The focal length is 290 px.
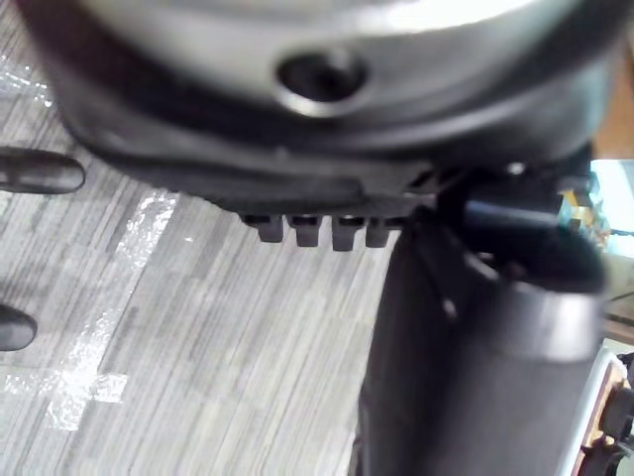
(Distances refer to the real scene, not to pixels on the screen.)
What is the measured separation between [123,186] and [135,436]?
0.587 metres

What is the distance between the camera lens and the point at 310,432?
105.6cm

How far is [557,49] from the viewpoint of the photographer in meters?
0.037

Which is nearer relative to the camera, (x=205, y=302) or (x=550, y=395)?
(x=550, y=395)

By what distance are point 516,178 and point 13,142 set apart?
724 millimetres

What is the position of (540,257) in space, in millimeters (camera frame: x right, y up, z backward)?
(32, 0, -45)

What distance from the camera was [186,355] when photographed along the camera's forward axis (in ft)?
2.411

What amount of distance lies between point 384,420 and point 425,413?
1.4 cm

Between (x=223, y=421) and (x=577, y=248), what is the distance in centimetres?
99.1

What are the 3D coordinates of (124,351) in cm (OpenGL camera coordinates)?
(-45.4, -21.0, -65.2)

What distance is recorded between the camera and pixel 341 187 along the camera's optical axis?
2.27 inches

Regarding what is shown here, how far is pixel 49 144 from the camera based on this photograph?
499 millimetres

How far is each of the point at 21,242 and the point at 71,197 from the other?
11.3 cm

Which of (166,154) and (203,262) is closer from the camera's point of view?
(166,154)

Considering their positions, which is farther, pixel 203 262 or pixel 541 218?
pixel 203 262

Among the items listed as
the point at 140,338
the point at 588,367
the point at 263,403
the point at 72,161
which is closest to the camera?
the point at 588,367

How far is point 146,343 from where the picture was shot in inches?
26.51

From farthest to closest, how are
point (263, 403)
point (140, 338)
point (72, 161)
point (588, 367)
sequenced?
point (263, 403) → point (140, 338) → point (72, 161) → point (588, 367)

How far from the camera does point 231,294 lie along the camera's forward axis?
0.757 meters

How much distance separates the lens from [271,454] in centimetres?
99.0

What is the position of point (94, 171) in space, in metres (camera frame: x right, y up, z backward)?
(-0.441, 0.158, -0.551)

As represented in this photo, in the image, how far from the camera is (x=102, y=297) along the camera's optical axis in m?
0.606

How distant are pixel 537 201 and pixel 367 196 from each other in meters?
0.029
